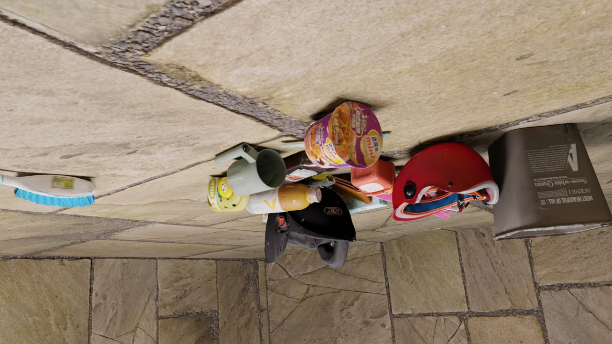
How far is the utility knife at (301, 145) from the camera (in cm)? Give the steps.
Edge pixels: (281, 145), (390, 134)
True span across the line of sight ≈ 21.6 cm
Span in pixels = √((390 - 281)² + (145 - 134)²) = 110 px
Focal length ≈ 440 px
Depth = focal length · true span / span in pixels = 440 · 21.6 / 110 = 86.4 cm
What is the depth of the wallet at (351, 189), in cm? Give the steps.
Edge pixels: (334, 183), (372, 201)
True span across the line of sight ≈ 11.4 cm
Span in pixels = √((372 - 334)² + (201 - 183)²) = 42 px
Depth = focal length · true span / span in pixels = 440 · 11.4 / 42 = 119.4 cm
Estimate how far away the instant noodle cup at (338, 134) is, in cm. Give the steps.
Edge pixels: (303, 138), (383, 137)
True span across the line of sight ≈ 13.4 cm
Span in pixels = √((383 - 303)² + (138 - 137)²) = 80 px
Depth = focal length · true span / span in pixels = 440 · 13.4 / 80 = 73.7 cm
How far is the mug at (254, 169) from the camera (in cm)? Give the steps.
Edge pixels: (215, 162), (284, 163)
True span across the line of sight ≈ 14.4 cm
Span in pixels = √((284 - 215)² + (163 - 162)²) = 69 px
Depth = focal length · true span / span in pixels = 440 · 14.4 / 69 = 91.8 cm
